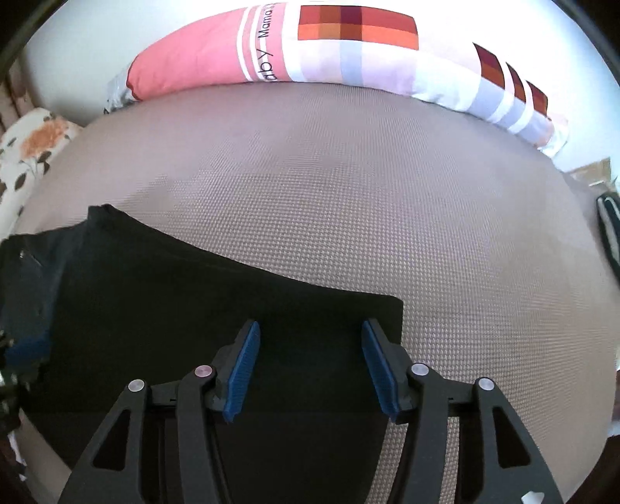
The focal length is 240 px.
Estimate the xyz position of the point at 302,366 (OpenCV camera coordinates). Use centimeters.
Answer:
(-0.3, 5.7, 12.3)

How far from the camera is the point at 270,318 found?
13.5cm

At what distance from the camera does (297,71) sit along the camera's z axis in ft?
0.900

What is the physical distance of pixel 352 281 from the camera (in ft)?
0.503

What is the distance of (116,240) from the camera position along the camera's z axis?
15.8 cm

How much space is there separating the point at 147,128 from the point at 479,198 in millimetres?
456

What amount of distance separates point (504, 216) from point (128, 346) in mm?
350

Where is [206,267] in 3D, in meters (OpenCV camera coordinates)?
(-0.069, 0.003, 0.152)

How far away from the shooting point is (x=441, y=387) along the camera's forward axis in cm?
6.4

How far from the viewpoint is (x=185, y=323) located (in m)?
0.134

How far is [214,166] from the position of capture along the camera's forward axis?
0.688 feet

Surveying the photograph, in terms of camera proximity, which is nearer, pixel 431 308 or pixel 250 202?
pixel 431 308

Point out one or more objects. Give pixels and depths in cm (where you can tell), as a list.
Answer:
- bed (348, 193): 18.9 cm
- floral cushion (35, 147)
- pants (193, 310): 13.8 cm
- white wall (116, 35)

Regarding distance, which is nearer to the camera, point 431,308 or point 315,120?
point 431,308

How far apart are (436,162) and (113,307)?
328 mm

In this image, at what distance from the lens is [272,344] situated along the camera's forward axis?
5.05 inches

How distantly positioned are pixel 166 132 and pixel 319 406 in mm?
358

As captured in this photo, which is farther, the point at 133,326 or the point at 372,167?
the point at 372,167
